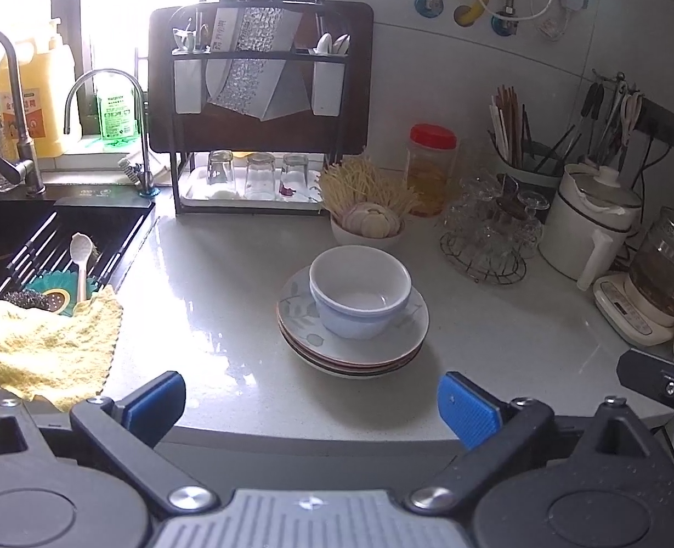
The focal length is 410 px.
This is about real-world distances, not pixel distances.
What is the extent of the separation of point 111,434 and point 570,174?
82.0cm

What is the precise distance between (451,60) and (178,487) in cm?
85.6

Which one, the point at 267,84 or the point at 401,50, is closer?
the point at 267,84

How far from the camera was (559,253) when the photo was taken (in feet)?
2.382

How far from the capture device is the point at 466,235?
0.665m

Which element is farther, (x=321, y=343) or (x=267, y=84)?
(x=267, y=84)

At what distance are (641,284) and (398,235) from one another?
1.572 feet

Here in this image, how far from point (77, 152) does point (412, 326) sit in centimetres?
85.1

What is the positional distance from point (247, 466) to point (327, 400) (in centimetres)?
11.9

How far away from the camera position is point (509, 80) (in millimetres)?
751

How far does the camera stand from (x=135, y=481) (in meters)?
0.061

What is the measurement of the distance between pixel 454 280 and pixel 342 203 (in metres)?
0.224

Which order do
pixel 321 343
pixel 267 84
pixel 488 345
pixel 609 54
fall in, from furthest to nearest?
pixel 609 54 > pixel 267 84 > pixel 488 345 > pixel 321 343

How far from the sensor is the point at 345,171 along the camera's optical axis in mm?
658

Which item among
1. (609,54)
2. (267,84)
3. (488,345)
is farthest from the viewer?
(609,54)

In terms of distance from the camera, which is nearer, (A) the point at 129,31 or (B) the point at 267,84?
(B) the point at 267,84

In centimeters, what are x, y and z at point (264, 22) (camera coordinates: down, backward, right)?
(-38.6, -54.2, -10.6)

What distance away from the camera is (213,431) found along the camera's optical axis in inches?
15.87

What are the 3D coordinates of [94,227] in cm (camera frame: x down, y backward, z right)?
(-9.8, -73.9, -49.6)

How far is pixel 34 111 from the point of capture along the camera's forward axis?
69.2 centimetres

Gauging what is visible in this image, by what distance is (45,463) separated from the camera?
2.17 inches

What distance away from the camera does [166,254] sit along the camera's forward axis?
0.627m

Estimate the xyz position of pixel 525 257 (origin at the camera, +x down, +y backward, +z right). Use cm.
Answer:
(-3.3, -76.1, 37.5)
